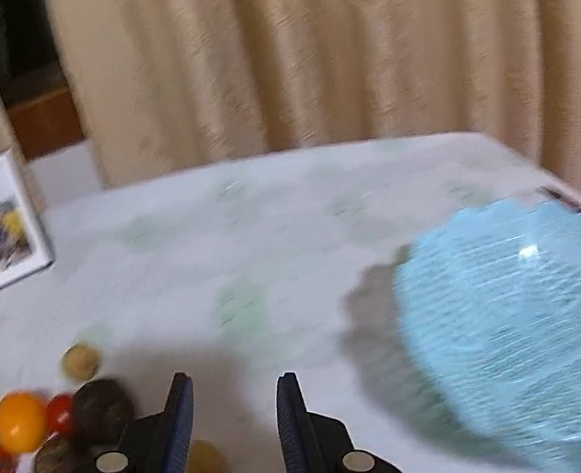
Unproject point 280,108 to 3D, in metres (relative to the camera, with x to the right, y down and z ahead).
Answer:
(-0.013, -0.217, 0.666)

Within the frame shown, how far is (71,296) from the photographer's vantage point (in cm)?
33.9

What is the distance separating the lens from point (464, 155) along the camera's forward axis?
48.9 centimetres

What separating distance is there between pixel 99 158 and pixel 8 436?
0.56 metres

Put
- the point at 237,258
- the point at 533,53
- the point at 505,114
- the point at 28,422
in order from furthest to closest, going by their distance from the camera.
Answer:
the point at 505,114, the point at 533,53, the point at 237,258, the point at 28,422

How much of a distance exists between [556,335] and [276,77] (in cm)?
55.2

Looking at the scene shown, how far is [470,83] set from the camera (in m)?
0.71

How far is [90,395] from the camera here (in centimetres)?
19.1

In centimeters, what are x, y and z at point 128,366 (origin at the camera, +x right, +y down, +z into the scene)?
(-11.1, 8.9, 25.5)

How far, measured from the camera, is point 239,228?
39.8 centimetres

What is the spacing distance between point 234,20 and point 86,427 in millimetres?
683

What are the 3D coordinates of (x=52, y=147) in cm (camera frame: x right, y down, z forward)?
(-46.6, -19.2, 70.4)

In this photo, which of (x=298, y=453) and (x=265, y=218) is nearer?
(x=298, y=453)

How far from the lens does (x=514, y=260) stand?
26.3 cm

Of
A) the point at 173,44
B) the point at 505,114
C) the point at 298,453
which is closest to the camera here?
the point at 298,453

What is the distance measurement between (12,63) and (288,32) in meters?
0.71

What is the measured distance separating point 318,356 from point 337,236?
141 mm

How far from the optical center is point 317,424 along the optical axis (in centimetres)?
8.9

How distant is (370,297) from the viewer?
0.29m

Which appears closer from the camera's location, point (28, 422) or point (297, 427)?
point (297, 427)

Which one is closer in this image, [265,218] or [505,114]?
[265,218]

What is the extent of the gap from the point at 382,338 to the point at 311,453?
181 millimetres

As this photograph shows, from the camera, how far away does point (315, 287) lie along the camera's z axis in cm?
30.6
